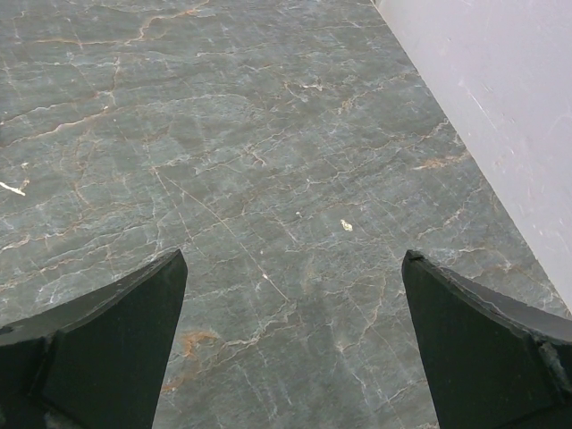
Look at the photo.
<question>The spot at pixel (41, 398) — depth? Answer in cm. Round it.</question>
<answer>7 cm</answer>
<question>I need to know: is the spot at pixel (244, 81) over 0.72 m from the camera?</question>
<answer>no</answer>
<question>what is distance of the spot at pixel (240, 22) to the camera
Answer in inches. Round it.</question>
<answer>15 in</answer>
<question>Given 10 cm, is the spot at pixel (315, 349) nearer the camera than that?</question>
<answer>no</answer>
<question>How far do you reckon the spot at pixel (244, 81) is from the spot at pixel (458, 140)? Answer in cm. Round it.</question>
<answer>20 cm</answer>
